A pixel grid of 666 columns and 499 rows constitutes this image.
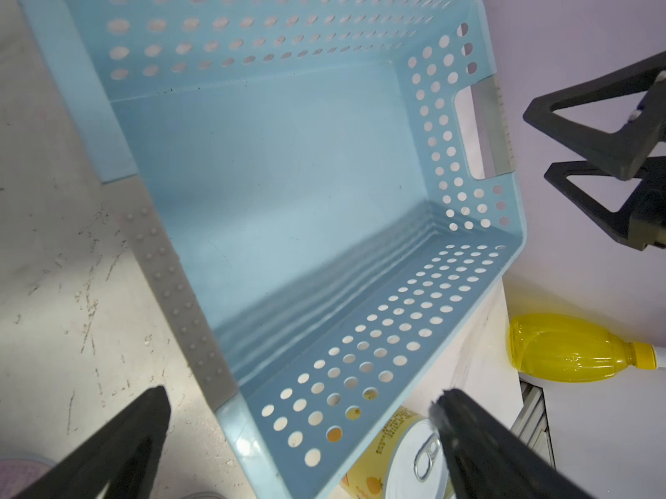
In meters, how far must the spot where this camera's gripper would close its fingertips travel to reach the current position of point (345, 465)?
0.064

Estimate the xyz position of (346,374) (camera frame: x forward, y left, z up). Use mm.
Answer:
(184, -8, -76)

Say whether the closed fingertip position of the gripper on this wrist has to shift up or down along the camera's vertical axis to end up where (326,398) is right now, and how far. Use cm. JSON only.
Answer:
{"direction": "down", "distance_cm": 3.5}

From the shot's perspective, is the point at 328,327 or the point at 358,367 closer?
the point at 358,367

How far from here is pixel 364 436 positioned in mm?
146

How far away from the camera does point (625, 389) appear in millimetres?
455

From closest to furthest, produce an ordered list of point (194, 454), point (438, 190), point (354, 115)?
point (194, 454), point (354, 115), point (438, 190)

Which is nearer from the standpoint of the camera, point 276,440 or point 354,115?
point 276,440

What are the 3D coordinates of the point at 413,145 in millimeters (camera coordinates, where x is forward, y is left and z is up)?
(316, -87, 107)

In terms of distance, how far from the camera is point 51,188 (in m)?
0.126

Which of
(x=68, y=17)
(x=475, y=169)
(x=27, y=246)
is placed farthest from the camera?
(x=475, y=169)

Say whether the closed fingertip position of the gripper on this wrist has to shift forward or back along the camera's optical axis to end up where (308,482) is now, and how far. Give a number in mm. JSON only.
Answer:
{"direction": "forward", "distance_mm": 34}

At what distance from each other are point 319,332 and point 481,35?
10.64 inches

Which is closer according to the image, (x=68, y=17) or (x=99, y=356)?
(x=68, y=17)

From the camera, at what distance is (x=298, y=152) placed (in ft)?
0.717

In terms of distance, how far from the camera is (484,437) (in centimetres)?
8.1

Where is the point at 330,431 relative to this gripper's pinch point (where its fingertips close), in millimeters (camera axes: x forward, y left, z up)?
(60, -7, -44)

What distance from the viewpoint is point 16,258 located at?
118 millimetres

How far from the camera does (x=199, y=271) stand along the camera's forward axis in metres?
0.169

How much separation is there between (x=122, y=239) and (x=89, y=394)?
77 mm

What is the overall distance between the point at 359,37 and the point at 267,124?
97 millimetres

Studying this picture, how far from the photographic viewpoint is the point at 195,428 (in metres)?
0.168

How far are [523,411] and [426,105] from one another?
48.9cm

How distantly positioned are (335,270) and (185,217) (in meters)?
0.124

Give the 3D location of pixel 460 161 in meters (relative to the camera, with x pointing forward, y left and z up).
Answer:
(0.298, -0.128, 0.084)

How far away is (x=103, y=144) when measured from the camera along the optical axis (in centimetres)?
7.8

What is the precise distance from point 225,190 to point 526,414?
580 mm
